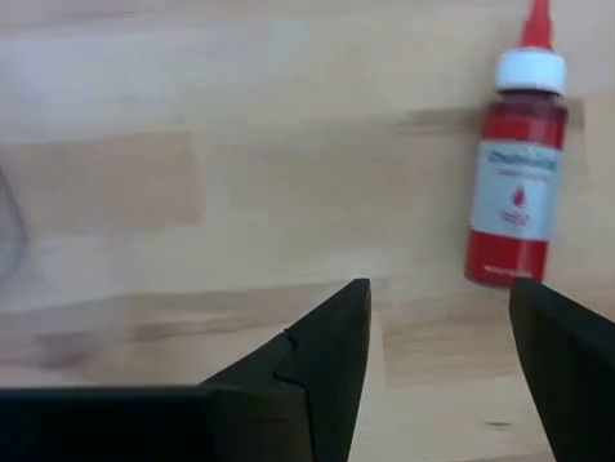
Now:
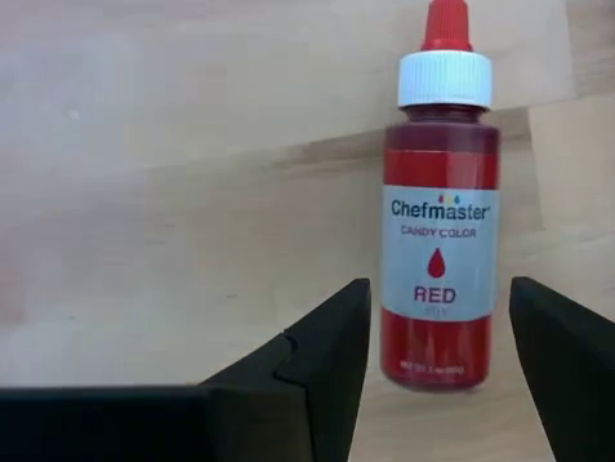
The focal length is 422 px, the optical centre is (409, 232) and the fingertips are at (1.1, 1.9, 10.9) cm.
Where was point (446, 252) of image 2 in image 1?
[528, 189]
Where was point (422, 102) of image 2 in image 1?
[514, 86]
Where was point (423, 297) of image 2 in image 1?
[507, 220]
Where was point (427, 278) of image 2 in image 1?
[512, 206]
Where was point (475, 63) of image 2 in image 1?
[555, 62]
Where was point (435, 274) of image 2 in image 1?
[518, 204]
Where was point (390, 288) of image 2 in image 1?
[481, 213]
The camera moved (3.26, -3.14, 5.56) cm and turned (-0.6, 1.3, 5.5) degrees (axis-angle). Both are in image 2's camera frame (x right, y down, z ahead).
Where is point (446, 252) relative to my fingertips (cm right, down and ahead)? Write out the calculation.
Same point in image 1: (528, 189)
Lens distortion: small
Without the rotation = (528, 189) rotated by (0.6, -1.3, -5.5) degrees = (513, 174)
Disparity in y = 174 − 252 = -78 px
Pixels from centre = 174 − 232 = -58 px
Depth = (focal length × move down − pixels from centre × move ahead) ÷ disparity = (422 × (-3.14) − (-58) × 5.56) ÷ (-78) = (-1325.08 − (-322.48)) ÷ (-78) = -1002.6 ÷ (-78) = 12.9 cm
Right of the camera = (x − centre x) × depth ÷ focal length = (446 − 409) × 12.9 ÷ 422 = 1.1 cm
Down from the camera = (y − centre y) × depth ÷ focal length = (252 − 232) × 12.9 ÷ 422 = 0.6 cm
Offset = (right, down, depth) − fingertips = (1.1, 0.6, 12.9) − (1.1, 1.9, 10.9) = (0.0, -1.3, 2.0) cm
Between the fingers? no
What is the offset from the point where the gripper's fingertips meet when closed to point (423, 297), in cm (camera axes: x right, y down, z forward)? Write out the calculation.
Same point in image 1: (507, 220)
Lens distortion: small
Without the rotation = (507, 220) rotated by (0.6, -1.3, -5.5) degrees = (495, 207)
Disparity in y = 207 − 297 = -90 px
Pixels from centre = 207 − 232 = -25 px
Depth = (focal length × move down − pixels from centre × move ahead) ÷ disparity = (422 × (-3.14) − (-25) × 5.56) ÷ (-90) = (-1325.08 − (-139)) ÷ (-90) = -1186.08 ÷ (-90) = 13.2 cm
Right of the camera = (x − centre x) × depth ÷ focal length = (423 − 409) × 13.2 ÷ 422 = 0.4 cm
Down from the camera = (y − centre y) × depth ÷ focal length = (297 − 232) × 13.2 ÷ 422 = 2.0 cm
Offset = (right, down, depth) − fingertips = (0.4, 2.0, 13.2) − (1.1, 1.9, 10.9) = (-0.7, 0.1, 2.3) cm
Between the fingers? no
